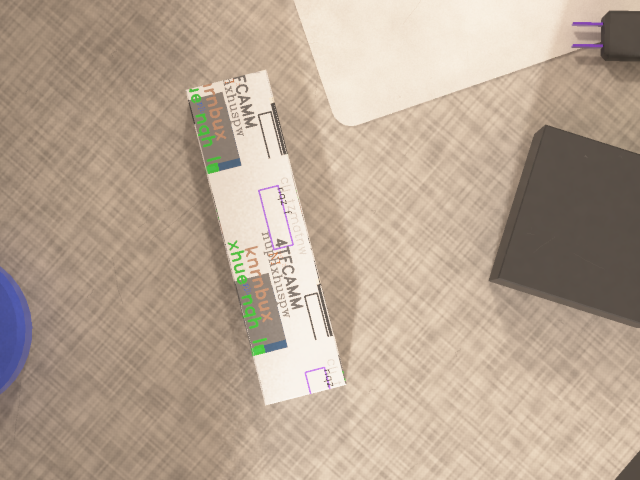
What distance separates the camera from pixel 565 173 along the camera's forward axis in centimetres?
106.6

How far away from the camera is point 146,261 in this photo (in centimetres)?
111.7

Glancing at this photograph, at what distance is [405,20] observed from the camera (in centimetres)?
112.2

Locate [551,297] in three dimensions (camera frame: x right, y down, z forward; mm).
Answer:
(129, 32, 1079)

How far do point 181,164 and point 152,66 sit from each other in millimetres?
60

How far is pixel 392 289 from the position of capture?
1.117 metres

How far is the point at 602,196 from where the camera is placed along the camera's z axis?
1.065 meters

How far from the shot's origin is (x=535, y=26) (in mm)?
1122

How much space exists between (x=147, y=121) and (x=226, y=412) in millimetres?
175

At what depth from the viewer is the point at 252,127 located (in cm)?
108.1

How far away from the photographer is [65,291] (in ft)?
3.660

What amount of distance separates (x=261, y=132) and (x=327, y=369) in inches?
5.42

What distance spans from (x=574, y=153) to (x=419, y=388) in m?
0.165

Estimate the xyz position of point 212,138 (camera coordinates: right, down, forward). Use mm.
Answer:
(-60, -57, 1081)
